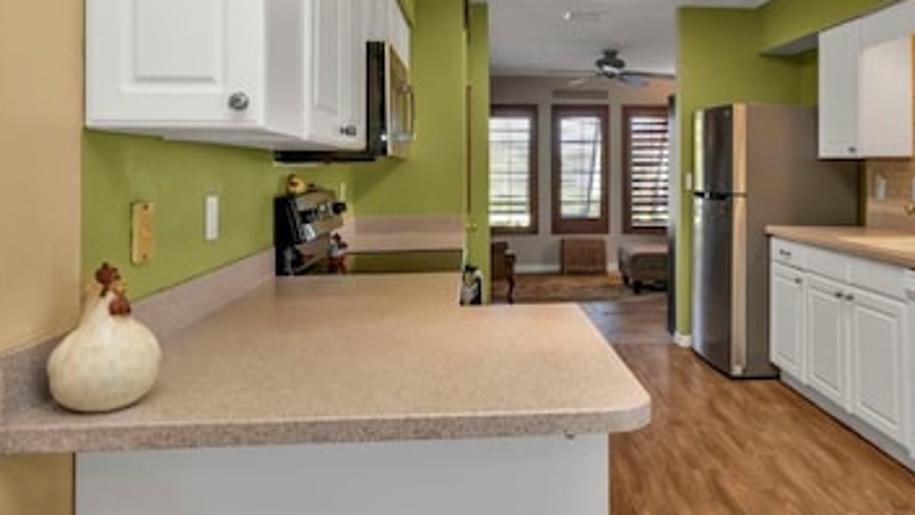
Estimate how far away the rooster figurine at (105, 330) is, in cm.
110.9
